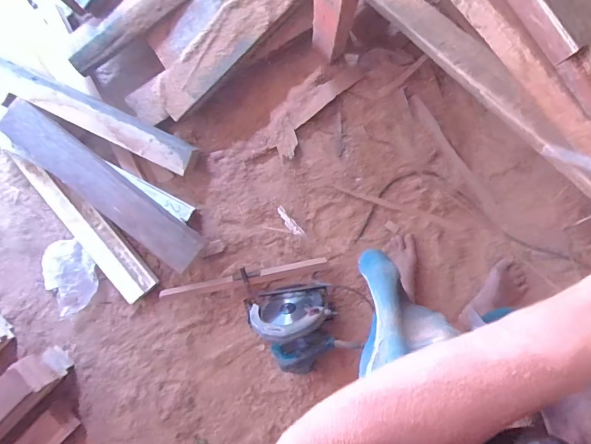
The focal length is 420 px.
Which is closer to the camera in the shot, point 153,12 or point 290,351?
point 153,12

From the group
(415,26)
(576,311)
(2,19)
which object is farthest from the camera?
(2,19)

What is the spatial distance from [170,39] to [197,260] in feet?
1.880

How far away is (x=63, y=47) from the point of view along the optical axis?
108.4 centimetres

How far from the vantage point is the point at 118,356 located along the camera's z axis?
51.16 inches

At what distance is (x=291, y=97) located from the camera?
1.108m

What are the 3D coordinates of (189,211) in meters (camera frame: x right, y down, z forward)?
(-0.283, -0.027, 1.147)

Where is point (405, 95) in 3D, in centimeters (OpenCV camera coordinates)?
(28.6, -32.7, 108.1)

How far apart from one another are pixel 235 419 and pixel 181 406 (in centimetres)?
20.2

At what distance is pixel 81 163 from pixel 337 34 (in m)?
0.682

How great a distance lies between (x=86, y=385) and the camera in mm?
1257

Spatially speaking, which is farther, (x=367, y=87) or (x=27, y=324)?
(x=27, y=324)

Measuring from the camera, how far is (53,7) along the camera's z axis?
1061 mm

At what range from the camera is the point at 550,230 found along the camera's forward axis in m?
1.039

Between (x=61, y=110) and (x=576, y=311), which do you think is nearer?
(x=576, y=311)

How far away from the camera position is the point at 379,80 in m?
1.071

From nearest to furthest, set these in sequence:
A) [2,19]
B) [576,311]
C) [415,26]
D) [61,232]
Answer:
[576,311] < [415,26] < [2,19] < [61,232]

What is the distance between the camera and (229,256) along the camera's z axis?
121.5 cm

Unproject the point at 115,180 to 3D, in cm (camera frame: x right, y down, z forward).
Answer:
(-45.1, -10.5, 107.9)

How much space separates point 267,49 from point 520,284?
0.923 m

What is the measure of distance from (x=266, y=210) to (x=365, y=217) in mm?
283

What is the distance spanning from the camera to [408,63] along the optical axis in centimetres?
104.2

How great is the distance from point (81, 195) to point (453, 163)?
967 millimetres
